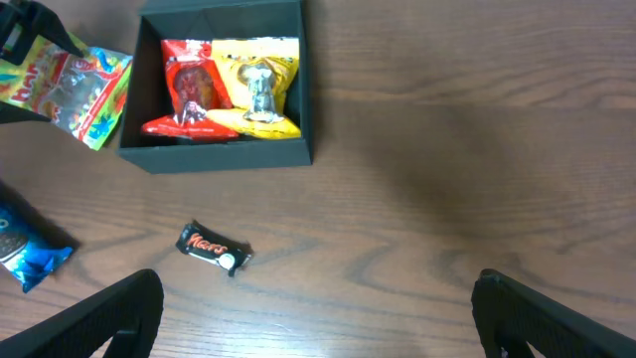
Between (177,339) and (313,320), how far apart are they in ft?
0.49

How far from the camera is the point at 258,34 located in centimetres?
41.7

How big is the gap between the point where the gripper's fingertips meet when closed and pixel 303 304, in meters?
0.27

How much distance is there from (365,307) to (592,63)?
0.42 meters

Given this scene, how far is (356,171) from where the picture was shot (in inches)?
15.24

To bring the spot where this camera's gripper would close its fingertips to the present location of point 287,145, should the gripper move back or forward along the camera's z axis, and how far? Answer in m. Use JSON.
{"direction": "forward", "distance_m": 0.242}

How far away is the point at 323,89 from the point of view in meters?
0.42

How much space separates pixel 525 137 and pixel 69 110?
0.57 m

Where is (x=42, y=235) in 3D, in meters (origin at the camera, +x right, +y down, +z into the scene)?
(-0.333, 0.070, 0.390)

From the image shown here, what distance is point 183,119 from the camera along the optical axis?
14.27 inches

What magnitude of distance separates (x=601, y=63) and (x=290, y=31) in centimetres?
39.7

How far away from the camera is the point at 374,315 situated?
0.34 meters

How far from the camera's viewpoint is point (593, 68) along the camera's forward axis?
0.40 metres

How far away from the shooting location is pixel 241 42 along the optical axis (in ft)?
1.34

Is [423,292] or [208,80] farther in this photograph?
[208,80]

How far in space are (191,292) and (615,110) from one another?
544 mm

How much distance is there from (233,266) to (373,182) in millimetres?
183

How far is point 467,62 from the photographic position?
16.53 inches

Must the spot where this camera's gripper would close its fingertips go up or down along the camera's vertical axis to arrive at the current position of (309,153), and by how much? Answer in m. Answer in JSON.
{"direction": "up", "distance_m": 0.062}

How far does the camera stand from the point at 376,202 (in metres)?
0.37

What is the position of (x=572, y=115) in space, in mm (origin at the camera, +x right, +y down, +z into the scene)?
(313, -75, 388)

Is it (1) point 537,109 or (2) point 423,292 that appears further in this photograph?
(1) point 537,109

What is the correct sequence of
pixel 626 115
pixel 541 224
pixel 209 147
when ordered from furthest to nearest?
1. pixel 626 115
2. pixel 541 224
3. pixel 209 147

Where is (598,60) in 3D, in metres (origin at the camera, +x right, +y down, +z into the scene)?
(0.361, -0.149, 0.407)

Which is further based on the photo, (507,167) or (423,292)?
(507,167)

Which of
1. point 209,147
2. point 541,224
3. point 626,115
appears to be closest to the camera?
point 209,147

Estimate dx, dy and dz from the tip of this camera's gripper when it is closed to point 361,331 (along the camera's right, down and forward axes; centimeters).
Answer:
(4.8, 12.6, 24.1)
